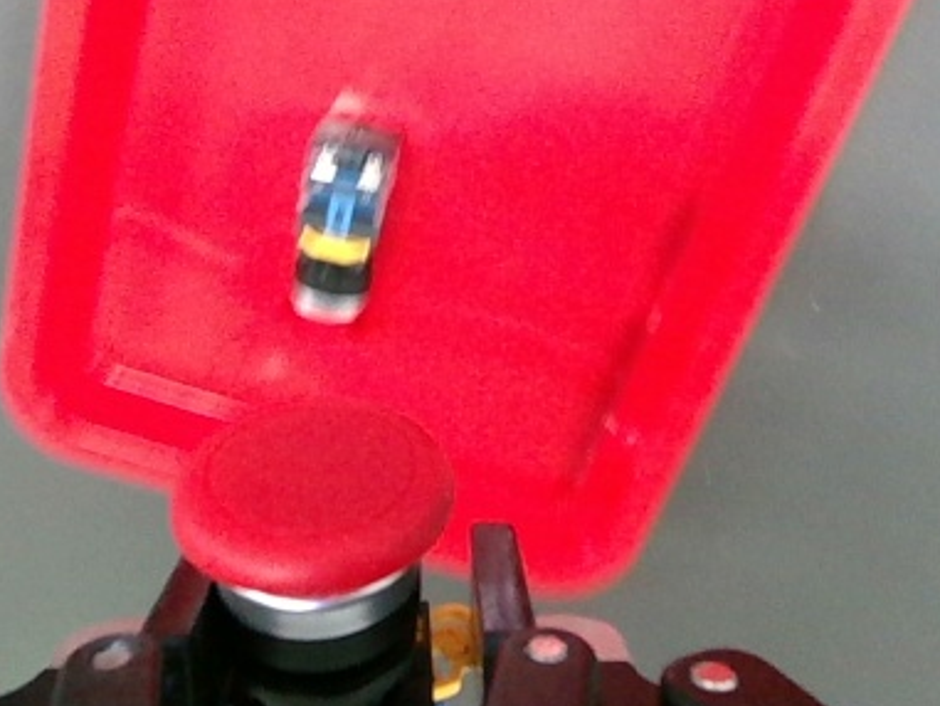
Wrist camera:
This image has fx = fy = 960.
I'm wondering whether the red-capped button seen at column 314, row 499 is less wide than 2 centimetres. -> nope
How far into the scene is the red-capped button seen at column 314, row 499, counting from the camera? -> 0.117 metres
